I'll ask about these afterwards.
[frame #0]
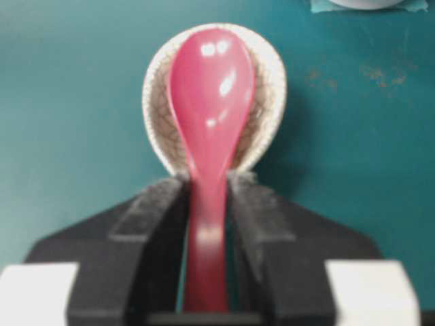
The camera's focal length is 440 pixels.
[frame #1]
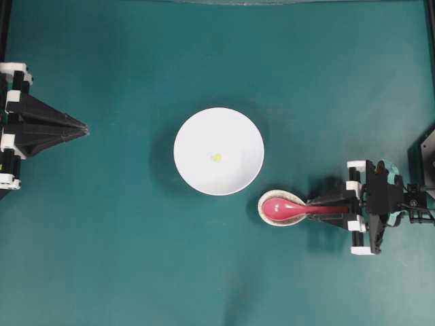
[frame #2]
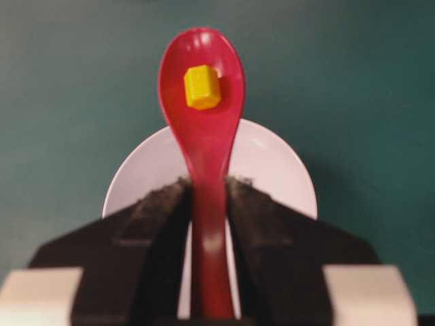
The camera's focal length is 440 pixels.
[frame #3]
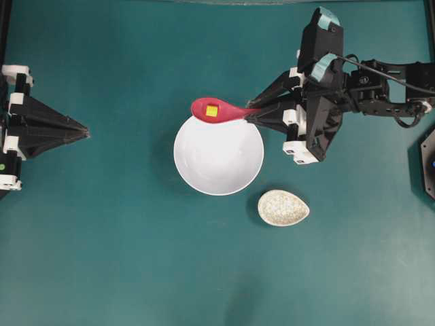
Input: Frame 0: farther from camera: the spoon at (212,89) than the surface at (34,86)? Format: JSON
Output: {"answer": false}
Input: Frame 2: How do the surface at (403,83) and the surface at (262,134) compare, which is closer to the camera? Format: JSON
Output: {"answer": "surface at (262,134)"}
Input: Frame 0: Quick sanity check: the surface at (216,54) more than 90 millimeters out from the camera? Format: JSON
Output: {"answer": true}
